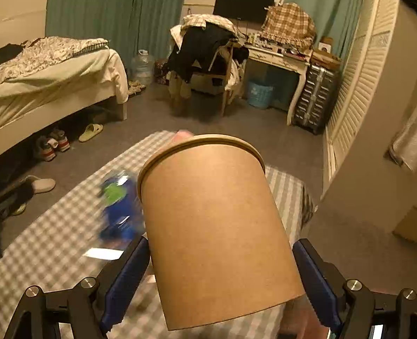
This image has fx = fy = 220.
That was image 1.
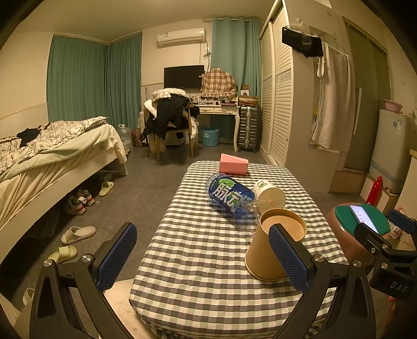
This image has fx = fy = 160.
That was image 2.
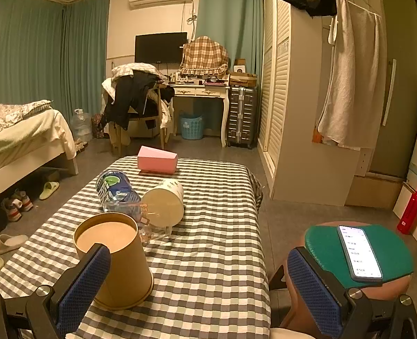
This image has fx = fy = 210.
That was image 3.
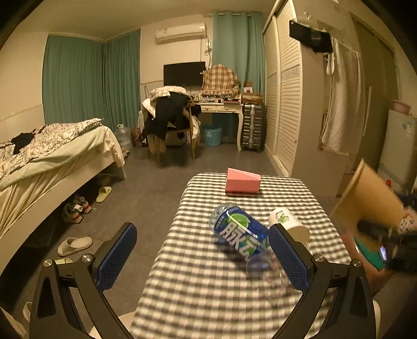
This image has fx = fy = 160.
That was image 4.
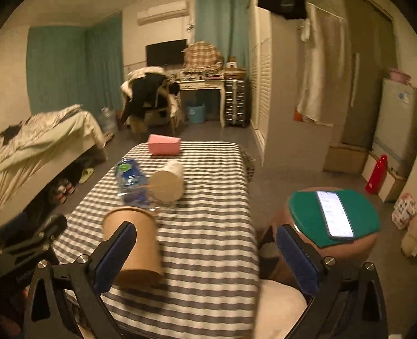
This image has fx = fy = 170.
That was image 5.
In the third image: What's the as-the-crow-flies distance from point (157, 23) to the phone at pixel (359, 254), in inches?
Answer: about 123.2 in
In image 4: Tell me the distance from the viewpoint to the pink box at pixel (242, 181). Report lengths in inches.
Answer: about 16.4 in
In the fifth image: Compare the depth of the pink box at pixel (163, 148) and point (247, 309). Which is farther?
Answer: the pink box at pixel (163, 148)
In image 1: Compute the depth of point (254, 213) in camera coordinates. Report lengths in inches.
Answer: about 3.7 in
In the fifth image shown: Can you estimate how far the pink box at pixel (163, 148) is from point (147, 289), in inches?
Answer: about 16.0 in
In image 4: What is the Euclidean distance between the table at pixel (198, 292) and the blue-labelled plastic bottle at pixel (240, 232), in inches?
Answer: about 4.5 in
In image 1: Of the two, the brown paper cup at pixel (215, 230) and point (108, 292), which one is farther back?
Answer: the brown paper cup at pixel (215, 230)
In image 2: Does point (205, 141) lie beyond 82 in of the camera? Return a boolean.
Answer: true
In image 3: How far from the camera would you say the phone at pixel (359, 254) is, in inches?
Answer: about 12.7 in
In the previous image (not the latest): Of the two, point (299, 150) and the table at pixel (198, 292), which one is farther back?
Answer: point (299, 150)
